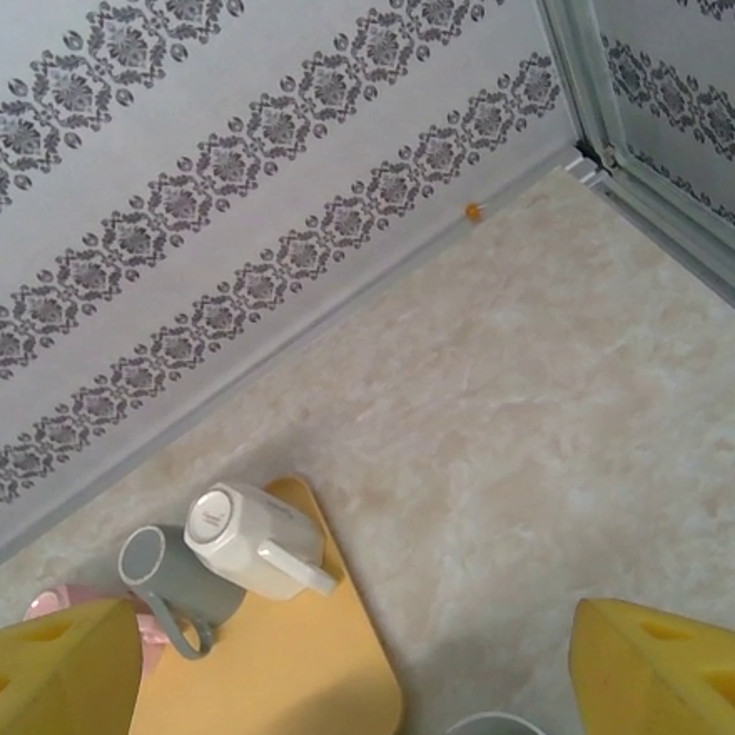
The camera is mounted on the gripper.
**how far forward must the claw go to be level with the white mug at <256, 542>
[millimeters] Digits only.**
349

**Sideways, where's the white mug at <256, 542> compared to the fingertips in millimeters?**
75 left

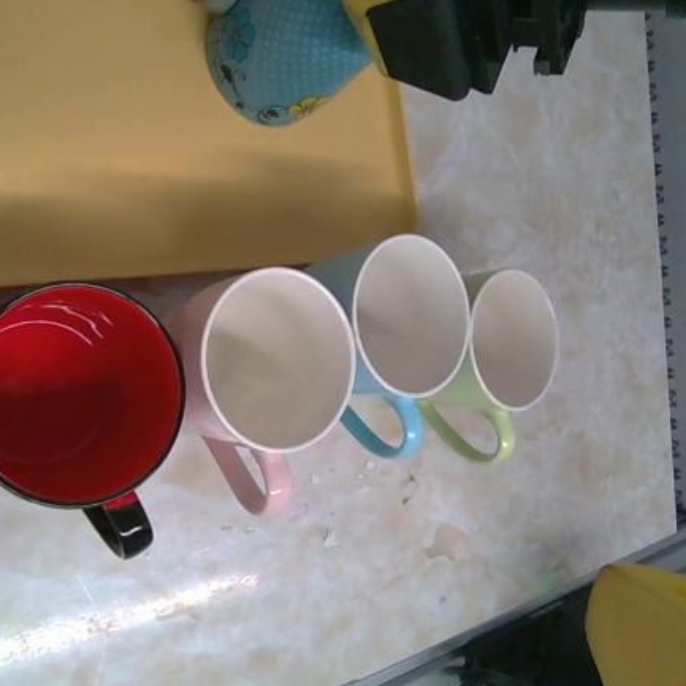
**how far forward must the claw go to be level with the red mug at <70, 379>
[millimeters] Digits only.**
209

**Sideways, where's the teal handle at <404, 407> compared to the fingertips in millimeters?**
66 right

